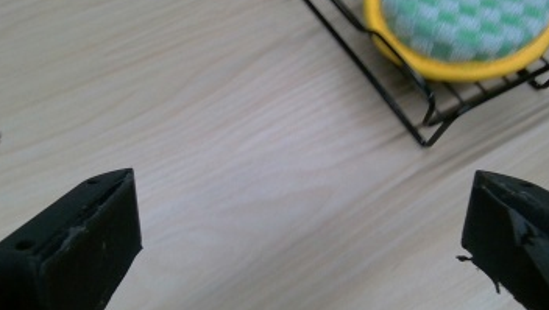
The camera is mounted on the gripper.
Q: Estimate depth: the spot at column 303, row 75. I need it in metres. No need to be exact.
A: 0.26
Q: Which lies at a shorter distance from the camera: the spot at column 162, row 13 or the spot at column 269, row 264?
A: spot at column 269, row 264
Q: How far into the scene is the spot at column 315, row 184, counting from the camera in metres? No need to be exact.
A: 0.22
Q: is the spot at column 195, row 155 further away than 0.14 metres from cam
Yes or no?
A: Yes.
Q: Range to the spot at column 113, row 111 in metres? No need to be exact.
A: 0.25
